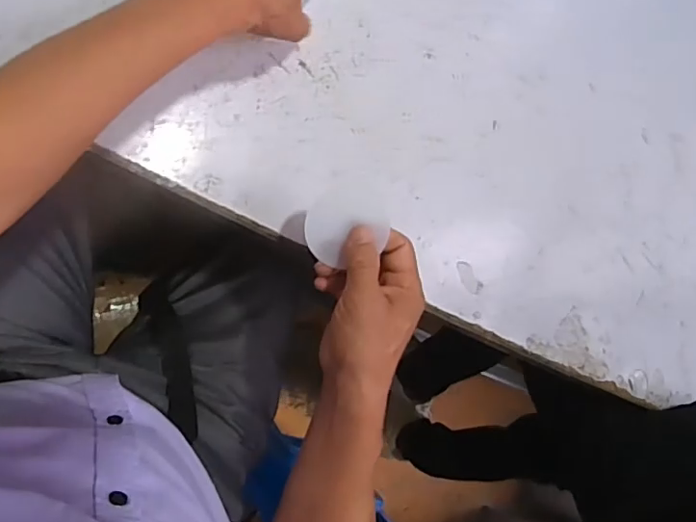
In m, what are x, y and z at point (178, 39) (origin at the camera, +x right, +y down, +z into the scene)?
(-0.093, -0.124, 0.305)

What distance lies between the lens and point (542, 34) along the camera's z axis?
22.43 inches

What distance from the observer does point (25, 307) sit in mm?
484

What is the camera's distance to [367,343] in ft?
1.282

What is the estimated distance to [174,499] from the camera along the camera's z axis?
0.356 meters

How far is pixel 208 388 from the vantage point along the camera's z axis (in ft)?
1.788

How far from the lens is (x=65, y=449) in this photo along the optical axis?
316mm

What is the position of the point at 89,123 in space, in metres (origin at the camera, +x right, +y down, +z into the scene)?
(-0.136, -0.071, 0.285)

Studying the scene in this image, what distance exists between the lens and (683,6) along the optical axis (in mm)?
702

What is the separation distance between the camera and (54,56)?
0.850ft

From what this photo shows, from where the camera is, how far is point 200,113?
16.61 inches

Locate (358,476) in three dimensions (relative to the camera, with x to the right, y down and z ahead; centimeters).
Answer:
(1.2, 15.4, 40.4)
